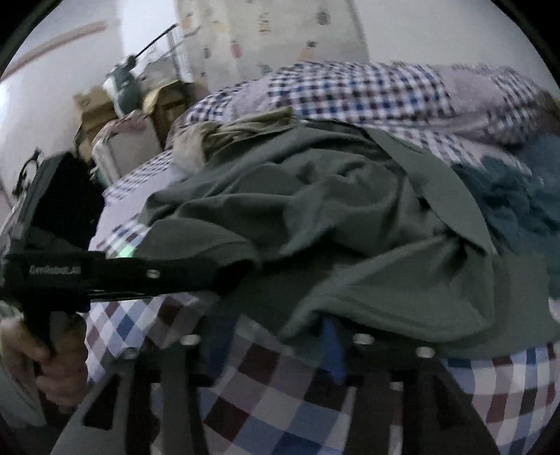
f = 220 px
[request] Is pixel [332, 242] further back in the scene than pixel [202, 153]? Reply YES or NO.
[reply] NO
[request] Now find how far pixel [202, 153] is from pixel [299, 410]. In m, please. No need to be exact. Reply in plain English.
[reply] 0.41 m or so.
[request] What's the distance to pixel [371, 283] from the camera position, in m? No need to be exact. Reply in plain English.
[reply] Roughly 0.11 m.
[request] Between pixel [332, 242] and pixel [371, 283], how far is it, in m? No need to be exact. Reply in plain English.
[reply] I get 0.07 m.
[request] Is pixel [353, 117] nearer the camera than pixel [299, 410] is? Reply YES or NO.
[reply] NO
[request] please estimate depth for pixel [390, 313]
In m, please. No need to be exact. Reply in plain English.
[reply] I'd estimate 0.10 m.
